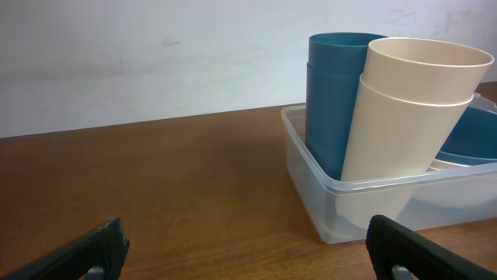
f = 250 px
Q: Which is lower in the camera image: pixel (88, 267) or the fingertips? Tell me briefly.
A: Pixel (88, 267) is lower in the camera image.
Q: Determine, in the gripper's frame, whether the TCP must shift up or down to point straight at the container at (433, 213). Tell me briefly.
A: You'd move down.
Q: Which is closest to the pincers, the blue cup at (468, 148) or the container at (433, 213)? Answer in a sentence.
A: Looking at the blue cup at (468, 148) and the container at (433, 213), the one closer to the robot's fingers is the container.
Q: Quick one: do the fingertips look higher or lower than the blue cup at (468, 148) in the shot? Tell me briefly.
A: The fingertips are lower in the shot.
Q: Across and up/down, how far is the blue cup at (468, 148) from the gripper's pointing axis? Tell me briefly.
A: You'd move 319 mm right and 98 mm down.
